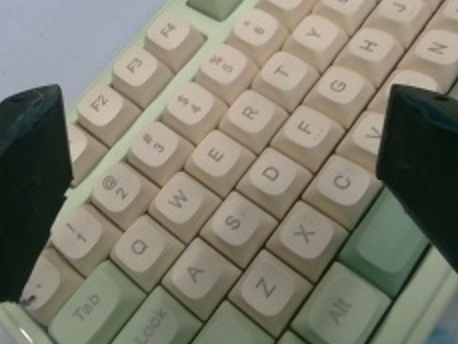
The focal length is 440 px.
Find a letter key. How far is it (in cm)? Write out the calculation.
Pixel: (249, 115)
Opposite edges: (233, 106), (273, 133)
Size in the image = sqrt((273 - 233)^2 + (133 - 106)^2) = 48 px
Real size: about 1.6 cm
Depth = focal length * real size / size in the image = 440 * 1.6 / 48 = 14.7 cm
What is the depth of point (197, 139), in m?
0.148
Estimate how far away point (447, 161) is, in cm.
8.2
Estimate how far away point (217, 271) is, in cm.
12.5
